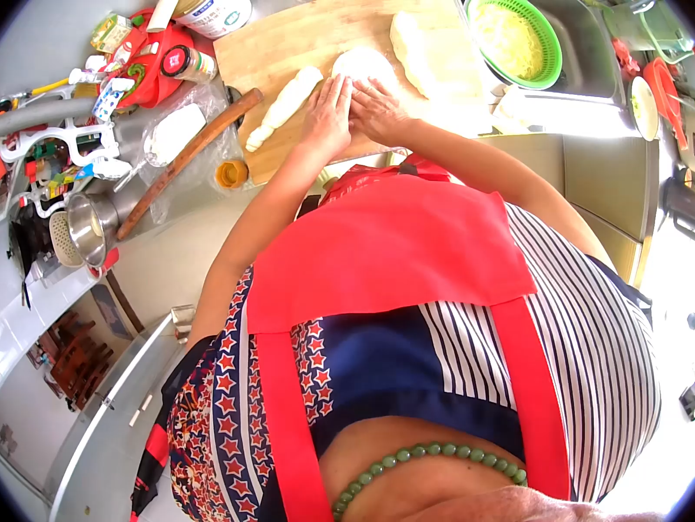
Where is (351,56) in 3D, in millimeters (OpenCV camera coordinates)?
(8, -371, 382)

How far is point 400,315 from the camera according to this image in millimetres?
156

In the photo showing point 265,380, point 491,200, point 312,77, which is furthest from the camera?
point 312,77

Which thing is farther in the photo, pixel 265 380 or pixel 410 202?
pixel 410 202

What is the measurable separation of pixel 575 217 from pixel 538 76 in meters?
0.638

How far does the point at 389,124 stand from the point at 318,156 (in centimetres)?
13.5

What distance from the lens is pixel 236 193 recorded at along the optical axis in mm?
528

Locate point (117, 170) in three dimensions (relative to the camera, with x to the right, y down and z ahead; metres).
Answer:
(-0.615, -0.242, 0.482)

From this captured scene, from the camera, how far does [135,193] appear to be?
1.815 ft

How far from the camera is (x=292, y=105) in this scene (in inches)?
16.30

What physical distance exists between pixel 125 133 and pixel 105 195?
0.195 metres

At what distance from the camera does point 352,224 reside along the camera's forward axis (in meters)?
0.214

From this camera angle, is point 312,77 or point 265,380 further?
point 312,77

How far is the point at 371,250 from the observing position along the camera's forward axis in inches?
7.42

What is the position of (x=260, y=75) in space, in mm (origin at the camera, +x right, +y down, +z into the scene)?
(-170, -362, 410)

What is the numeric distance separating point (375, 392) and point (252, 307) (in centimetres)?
11.2

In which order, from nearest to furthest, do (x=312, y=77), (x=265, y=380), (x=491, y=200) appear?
(x=265, y=380)
(x=491, y=200)
(x=312, y=77)

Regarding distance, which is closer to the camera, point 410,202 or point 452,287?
point 452,287

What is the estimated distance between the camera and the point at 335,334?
0.157 metres

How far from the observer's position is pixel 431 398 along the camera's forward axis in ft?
0.381

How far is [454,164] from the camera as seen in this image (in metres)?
0.336

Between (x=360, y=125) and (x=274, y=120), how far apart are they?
0.156 m

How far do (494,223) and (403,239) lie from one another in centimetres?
7.5
